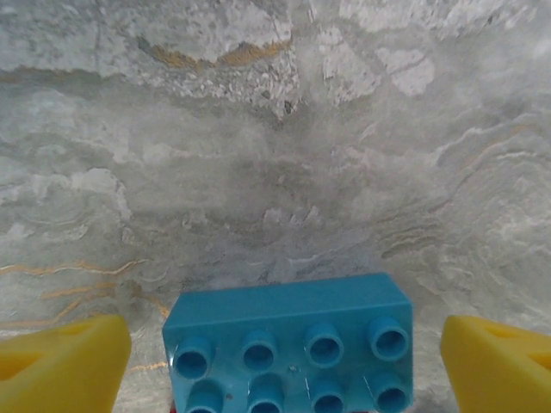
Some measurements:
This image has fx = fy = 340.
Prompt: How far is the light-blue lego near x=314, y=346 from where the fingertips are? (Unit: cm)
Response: 1.1 centimetres.

